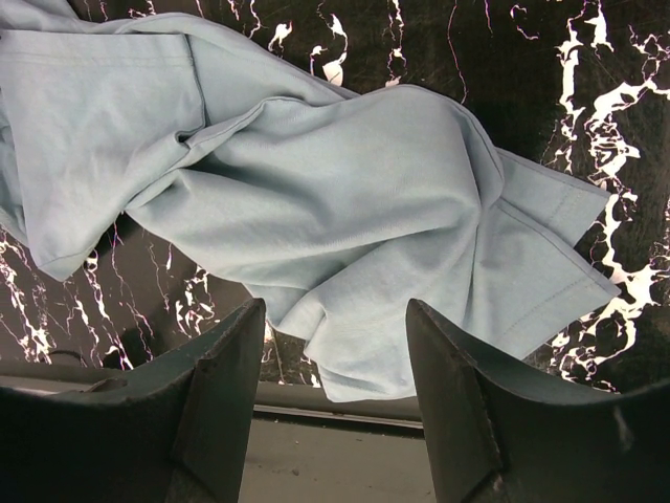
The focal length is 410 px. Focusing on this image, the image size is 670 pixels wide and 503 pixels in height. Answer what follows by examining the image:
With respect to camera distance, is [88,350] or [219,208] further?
[88,350]

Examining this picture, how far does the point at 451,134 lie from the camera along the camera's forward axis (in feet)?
0.782

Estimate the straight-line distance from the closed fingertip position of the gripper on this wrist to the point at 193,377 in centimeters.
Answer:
7.3

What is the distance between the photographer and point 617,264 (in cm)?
25.8

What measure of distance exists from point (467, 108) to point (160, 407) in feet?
0.830

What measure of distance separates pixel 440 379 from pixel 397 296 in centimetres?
15.2

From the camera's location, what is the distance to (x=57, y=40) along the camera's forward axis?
1.057 feet

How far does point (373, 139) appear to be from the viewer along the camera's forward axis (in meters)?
0.251

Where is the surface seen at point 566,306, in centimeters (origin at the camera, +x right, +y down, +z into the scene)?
(15.2, 3.4, 27.1)

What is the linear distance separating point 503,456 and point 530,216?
229 mm

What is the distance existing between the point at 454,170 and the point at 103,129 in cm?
29.6

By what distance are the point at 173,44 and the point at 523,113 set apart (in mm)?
254

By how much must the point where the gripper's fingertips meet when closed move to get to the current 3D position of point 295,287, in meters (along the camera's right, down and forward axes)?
(-0.032, 0.006, 0.175)

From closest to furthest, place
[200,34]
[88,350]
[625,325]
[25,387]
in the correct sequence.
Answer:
[625,325] < [200,34] < [88,350] < [25,387]

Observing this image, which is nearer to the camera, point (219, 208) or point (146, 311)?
point (219, 208)

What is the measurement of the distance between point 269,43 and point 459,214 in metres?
0.182

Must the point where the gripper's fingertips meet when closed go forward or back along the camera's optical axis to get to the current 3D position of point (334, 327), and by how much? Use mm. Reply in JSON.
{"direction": "forward", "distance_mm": 123}

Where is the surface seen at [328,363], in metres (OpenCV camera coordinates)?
(-0.008, 0.081, 0.312)

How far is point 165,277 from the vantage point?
393 mm

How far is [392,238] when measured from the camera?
0.853 feet

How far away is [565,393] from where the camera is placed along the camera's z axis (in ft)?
0.220

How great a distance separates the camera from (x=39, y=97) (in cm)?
34.6

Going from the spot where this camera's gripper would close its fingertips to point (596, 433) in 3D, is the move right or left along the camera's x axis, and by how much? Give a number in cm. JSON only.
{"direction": "right", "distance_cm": 3.1}

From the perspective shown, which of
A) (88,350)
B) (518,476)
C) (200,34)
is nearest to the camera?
(518,476)

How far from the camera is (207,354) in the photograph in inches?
3.71

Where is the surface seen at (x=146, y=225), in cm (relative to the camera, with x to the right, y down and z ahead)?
(-15.7, -2.5, 33.3)

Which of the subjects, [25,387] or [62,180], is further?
[25,387]
